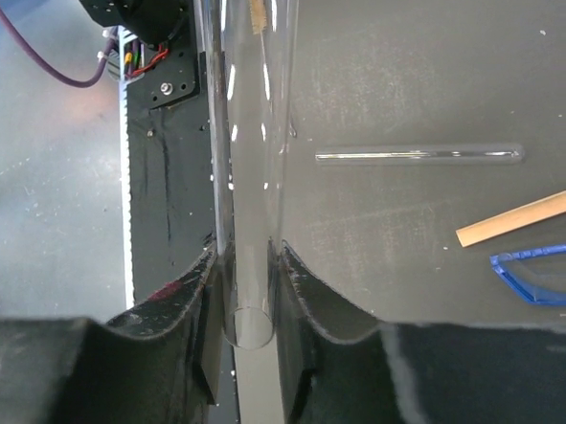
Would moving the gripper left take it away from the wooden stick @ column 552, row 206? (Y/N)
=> Y
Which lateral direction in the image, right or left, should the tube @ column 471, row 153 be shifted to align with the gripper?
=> Left
